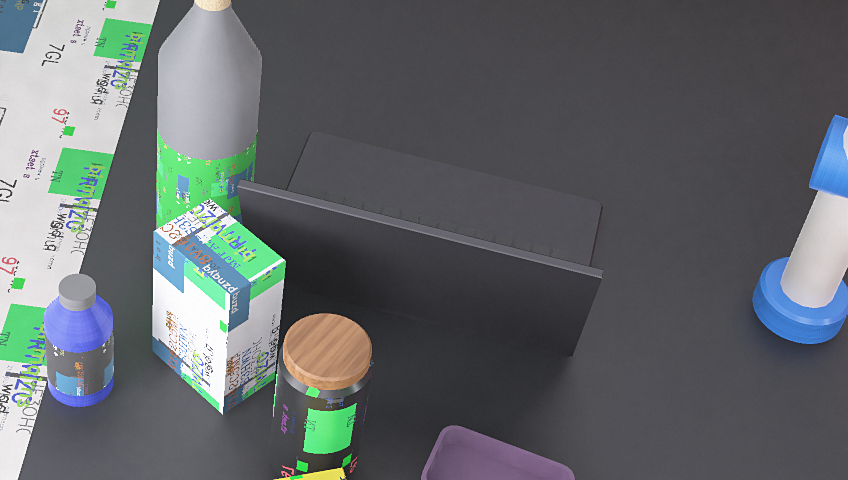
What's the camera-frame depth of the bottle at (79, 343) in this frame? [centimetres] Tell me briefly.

It's roughly 130 cm from the lens.

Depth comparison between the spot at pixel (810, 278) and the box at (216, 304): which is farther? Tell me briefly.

The spot at pixel (810, 278) is deeper.

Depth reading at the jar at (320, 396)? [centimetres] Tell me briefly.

Looks like 124 cm.

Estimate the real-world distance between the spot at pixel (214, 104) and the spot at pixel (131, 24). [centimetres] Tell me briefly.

They're about 149 cm apart.

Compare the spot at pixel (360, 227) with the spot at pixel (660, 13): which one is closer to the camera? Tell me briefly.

Going with the spot at pixel (360, 227).

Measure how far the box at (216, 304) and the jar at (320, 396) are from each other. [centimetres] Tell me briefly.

approx 12 cm

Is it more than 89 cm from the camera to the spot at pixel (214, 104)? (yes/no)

Yes

